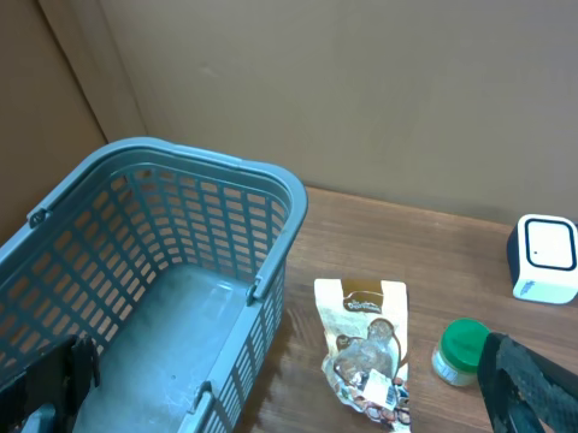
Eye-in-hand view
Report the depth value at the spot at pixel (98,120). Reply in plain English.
The estimated depth of the spot at pixel (98,120) from the camera is 29.3 inches.
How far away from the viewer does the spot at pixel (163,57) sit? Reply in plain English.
Measured from the camera, the spot at pixel (163,57) is 28.6 inches away.
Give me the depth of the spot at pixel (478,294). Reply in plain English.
The camera is separated from the spot at pixel (478,294) by 25.8 inches.
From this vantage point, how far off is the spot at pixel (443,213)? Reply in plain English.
Seen from the camera, the spot at pixel (443,213) lies at a depth of 30.5 inches.
